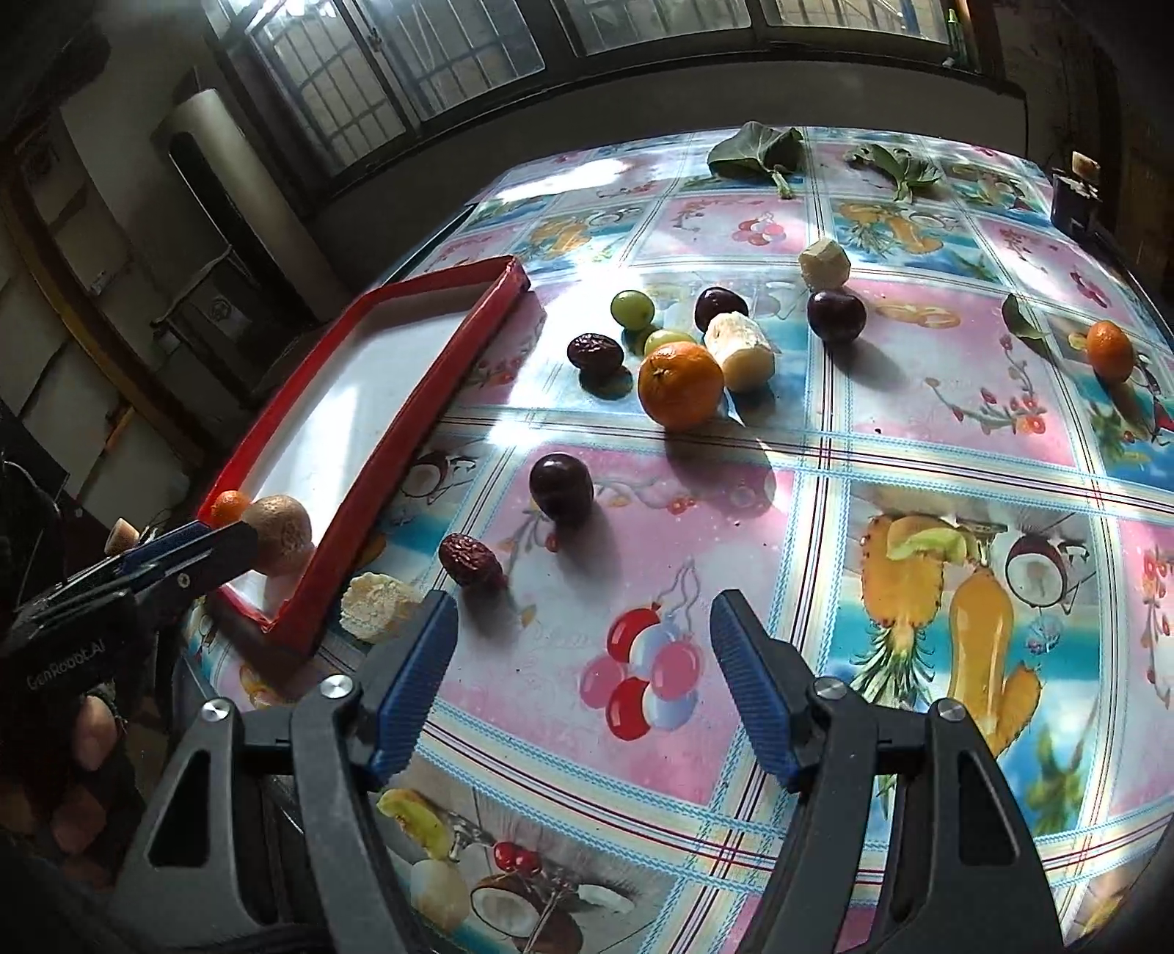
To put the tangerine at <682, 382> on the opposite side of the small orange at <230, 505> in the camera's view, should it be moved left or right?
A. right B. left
B. left

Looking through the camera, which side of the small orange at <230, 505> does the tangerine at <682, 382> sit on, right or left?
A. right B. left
A. right

